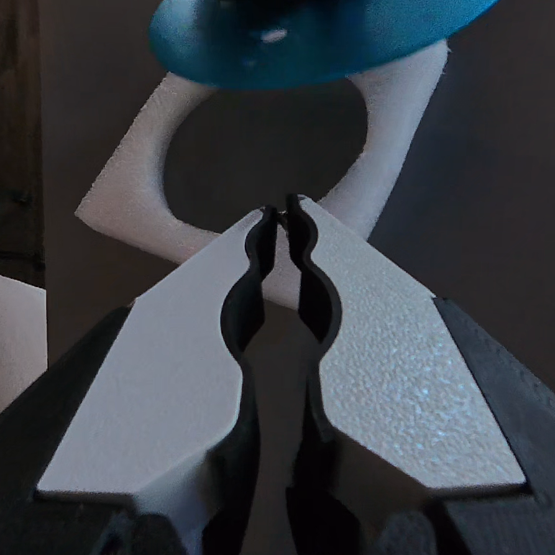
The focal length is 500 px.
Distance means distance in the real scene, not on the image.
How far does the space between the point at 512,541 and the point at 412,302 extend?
0.145 feet

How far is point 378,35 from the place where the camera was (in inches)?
5.14

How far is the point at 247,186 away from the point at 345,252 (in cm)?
9.9

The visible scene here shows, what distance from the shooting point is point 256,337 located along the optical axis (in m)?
0.172

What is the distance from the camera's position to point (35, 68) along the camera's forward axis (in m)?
2.517

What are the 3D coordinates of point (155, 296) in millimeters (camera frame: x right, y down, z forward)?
(-24, 3, 98)

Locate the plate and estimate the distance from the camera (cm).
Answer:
(433, 17), 12.7 cm

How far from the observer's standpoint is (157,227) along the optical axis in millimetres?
197

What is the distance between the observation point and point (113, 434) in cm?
7.3

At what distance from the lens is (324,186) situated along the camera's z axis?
0.612 ft

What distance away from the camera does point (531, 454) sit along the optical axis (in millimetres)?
69

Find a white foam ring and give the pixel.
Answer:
[394, 133]

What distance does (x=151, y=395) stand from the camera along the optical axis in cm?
7.9

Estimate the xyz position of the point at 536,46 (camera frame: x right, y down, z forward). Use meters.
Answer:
(0.096, -0.087, 0.179)
